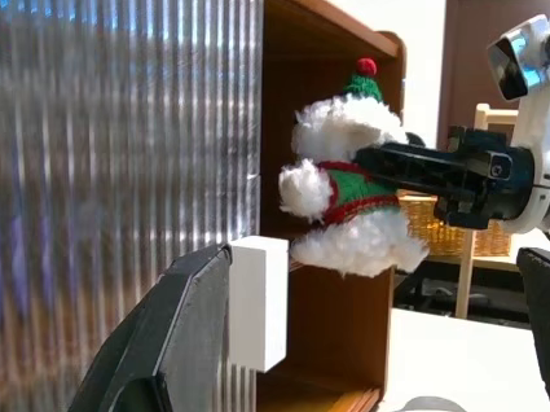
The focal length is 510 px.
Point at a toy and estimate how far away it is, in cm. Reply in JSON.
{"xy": [361, 239], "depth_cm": 32.8}
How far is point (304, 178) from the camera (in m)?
0.322
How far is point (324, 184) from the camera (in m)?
0.327
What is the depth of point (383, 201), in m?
0.337
